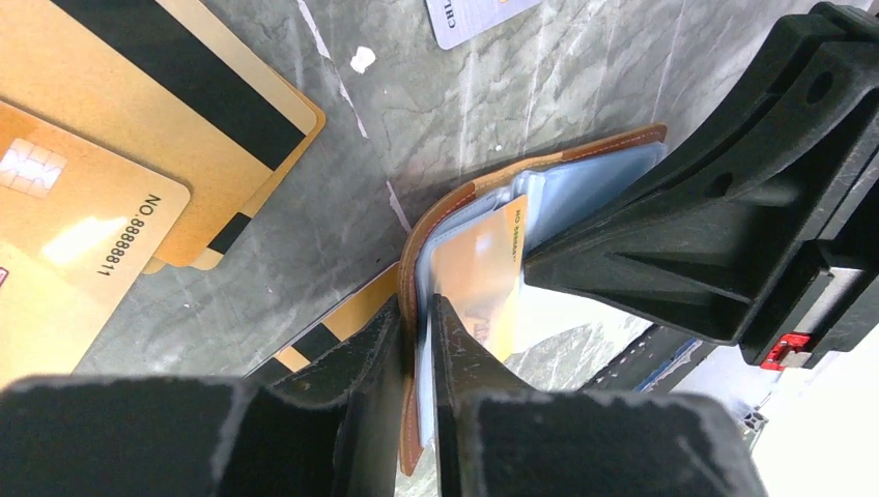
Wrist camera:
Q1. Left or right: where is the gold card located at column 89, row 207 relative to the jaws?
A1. I'm going with left.

